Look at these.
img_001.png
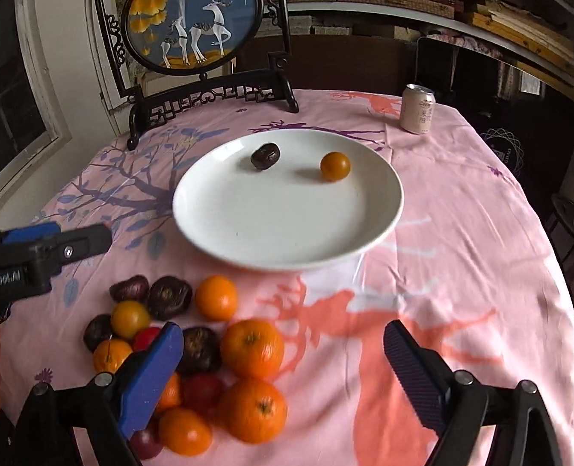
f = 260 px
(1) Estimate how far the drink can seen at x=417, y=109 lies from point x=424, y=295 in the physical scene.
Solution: around 0.366 m
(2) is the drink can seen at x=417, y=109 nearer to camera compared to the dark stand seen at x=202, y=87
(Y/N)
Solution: Y
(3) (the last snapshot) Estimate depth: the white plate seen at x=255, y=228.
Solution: around 0.273 m
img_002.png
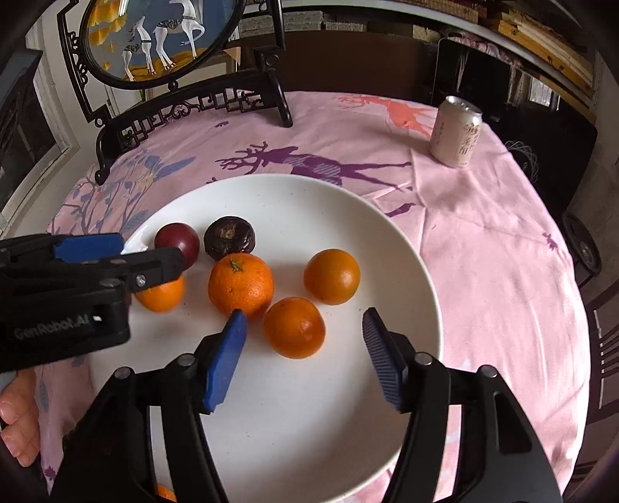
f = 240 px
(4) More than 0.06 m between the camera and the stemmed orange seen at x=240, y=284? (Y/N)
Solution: Y
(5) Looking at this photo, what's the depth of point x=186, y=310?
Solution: around 0.164 m
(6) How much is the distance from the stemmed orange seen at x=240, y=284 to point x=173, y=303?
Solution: around 0.054 m
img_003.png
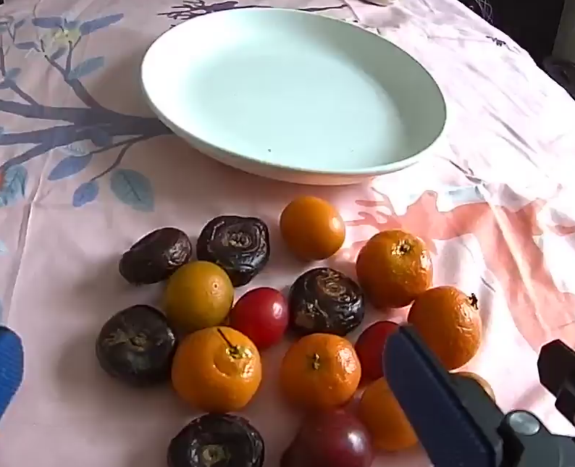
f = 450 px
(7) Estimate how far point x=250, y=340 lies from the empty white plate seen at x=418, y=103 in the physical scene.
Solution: around 0.263 m
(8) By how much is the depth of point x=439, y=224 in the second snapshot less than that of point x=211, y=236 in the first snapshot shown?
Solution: 0.063 m
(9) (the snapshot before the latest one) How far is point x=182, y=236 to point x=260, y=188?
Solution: around 0.081 m
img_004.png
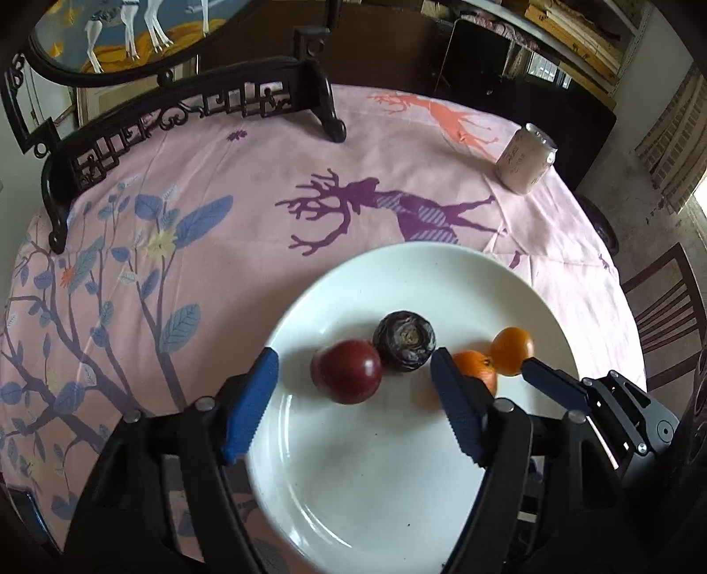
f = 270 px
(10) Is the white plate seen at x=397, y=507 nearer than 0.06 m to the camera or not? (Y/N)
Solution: N
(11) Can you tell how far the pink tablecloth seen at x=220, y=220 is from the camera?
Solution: around 0.211 m
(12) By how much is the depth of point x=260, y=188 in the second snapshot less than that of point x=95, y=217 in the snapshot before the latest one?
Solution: 0.061 m
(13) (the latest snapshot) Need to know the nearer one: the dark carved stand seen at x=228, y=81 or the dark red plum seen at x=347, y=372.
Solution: the dark red plum
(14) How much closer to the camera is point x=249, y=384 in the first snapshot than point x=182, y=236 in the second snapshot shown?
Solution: 0.023 m
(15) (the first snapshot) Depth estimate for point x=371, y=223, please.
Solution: around 0.257 m
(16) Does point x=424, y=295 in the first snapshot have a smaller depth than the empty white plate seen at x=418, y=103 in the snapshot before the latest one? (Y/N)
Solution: Y
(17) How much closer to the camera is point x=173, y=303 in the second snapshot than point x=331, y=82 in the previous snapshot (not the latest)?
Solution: 0.251 m
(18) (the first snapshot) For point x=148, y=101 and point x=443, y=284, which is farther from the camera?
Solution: point x=148, y=101
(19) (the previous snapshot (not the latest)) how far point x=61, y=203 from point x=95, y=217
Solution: around 0.029 m
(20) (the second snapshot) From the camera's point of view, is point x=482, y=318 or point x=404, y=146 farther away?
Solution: point x=404, y=146
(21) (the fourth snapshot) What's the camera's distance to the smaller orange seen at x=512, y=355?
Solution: around 0.162 m
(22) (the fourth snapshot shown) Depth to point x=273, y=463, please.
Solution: around 0.118 m
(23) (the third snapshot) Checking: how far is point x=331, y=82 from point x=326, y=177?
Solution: around 0.158 m
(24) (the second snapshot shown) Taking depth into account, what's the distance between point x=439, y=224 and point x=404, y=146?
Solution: around 0.155 m
